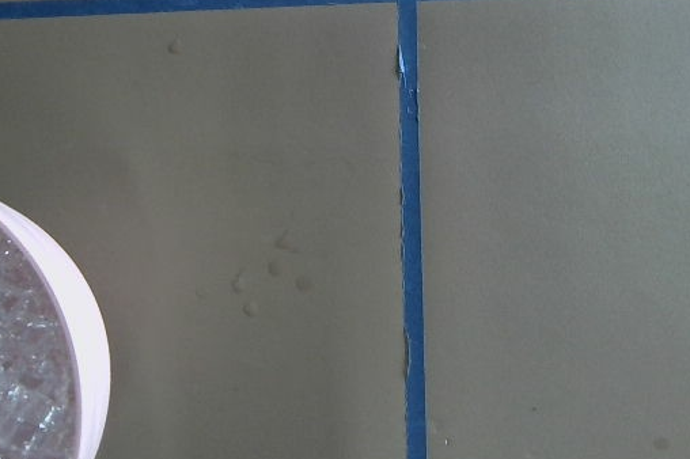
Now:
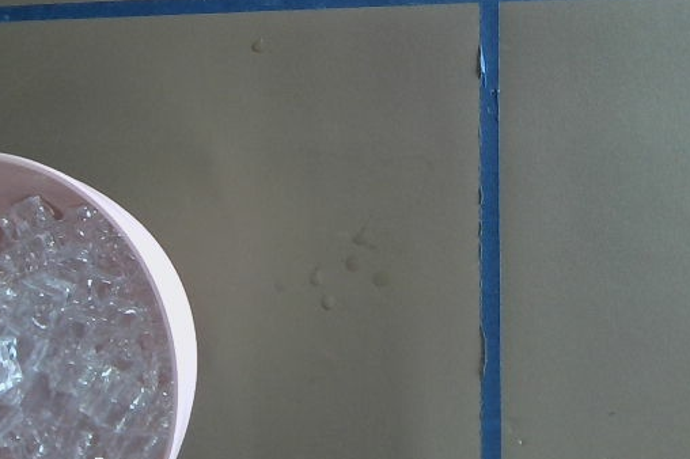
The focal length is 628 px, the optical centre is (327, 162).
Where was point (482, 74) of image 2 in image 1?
[402, 73]
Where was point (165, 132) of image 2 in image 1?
[78, 137]
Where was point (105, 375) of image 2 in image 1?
[12, 394]
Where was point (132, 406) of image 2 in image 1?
[42, 425]
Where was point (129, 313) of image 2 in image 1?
[39, 327]
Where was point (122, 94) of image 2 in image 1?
[33, 98]
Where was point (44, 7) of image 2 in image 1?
out of view
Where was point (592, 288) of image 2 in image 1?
[513, 285]
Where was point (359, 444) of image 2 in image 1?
[285, 452]
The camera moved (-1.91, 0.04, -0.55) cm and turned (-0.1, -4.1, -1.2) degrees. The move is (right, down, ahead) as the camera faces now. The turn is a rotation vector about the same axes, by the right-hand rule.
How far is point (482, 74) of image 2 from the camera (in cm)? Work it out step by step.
Match in image 1: (402, 73)
Lens distortion: small
Without the rotation = (402, 73) rotated by (0.1, 4.1, 1.2) degrees = (450, 73)
Disparity in x = 450 − 482 = -32 px
Pixels from centre = 450 − 327 = 123 px
Depth = (focal length × move right − pixels from centre × move ahead) / disparity = (628 × (-1.91) − 123 × (-0.55)) / (-32) = (-1199.48 − (-67.65)) / (-32) = -1131.83 / (-32) = 35.4 cm
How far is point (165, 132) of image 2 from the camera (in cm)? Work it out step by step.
Match in image 1: (78, 137)
Lens distortion: small
Without the rotation = (78, 137) rotated by (0.1, 4.1, 1.2) degrees = (129, 132)
Disparity in x = 129 − 165 = -36 px
Pixels from centre = 129 − 327 = -198 px
Depth = (focal length × move right − pixels from centre × move ahead) / disparity = (628 × (-1.91) − (-198) × (-0.55)) / (-36) = (-1199.48 − 108.9) / (-36) = -1308.38 / (-36) = 36.3 cm
